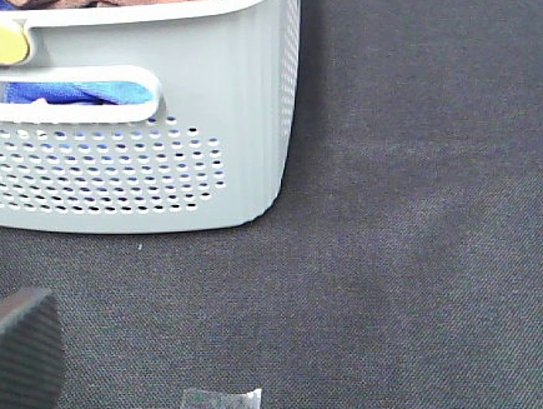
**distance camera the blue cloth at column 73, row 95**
around 36.3 centimeters

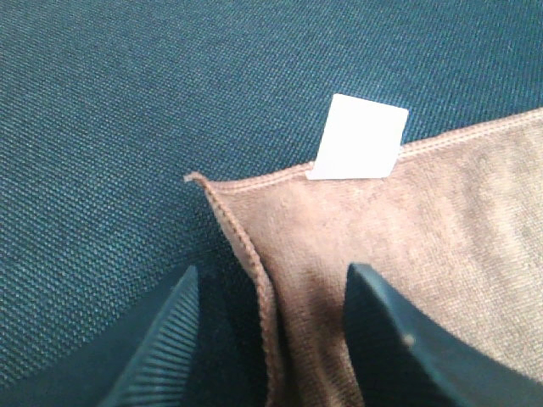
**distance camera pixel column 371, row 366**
around 9.7 centimeters

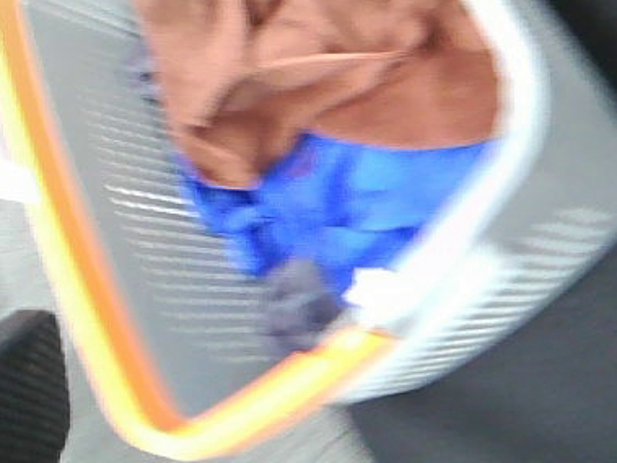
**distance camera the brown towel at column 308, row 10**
around 49.3 centimeters

